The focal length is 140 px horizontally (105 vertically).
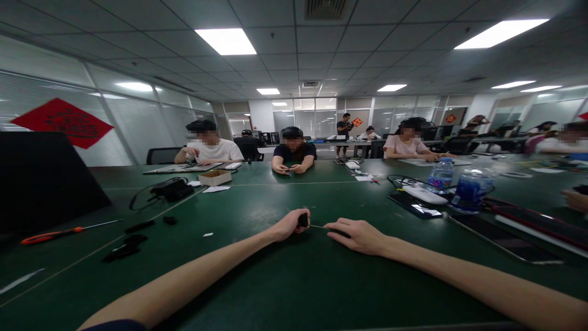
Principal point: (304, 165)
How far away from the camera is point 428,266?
252 mm

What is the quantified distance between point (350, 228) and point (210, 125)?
143.9cm

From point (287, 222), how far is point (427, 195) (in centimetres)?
53.6

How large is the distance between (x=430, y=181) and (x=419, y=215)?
258mm

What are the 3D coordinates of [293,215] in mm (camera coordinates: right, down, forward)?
(-27, 159, 345)

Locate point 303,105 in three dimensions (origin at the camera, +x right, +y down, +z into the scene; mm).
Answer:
(-62, -3522, 6221)

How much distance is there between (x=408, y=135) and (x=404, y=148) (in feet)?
0.780

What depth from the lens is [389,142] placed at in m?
1.511

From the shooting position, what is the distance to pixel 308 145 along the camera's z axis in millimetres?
1395

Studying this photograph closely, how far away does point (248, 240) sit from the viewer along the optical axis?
0.972 feet

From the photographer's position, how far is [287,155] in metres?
1.304

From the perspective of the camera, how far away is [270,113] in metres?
5.322

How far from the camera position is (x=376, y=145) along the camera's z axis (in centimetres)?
302.7

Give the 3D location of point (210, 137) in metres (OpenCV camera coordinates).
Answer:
(-0.824, -0.336, 1.240)

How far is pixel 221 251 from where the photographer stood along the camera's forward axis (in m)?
0.269

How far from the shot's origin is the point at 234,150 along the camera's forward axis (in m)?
1.504
